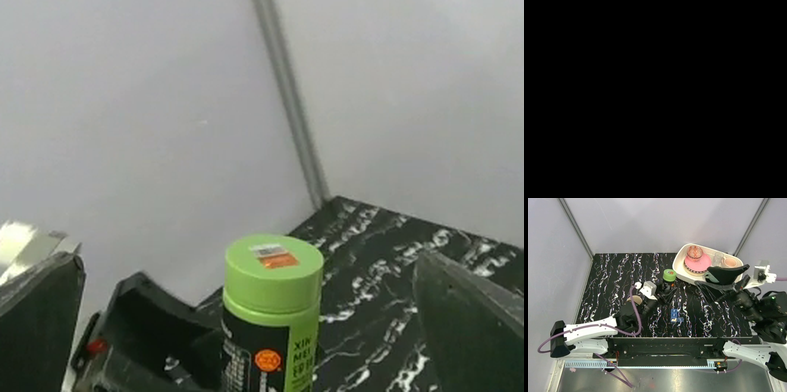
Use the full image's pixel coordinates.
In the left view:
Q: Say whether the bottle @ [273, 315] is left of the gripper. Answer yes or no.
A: no
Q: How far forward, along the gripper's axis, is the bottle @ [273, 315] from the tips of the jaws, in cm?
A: 3.8 centimetres
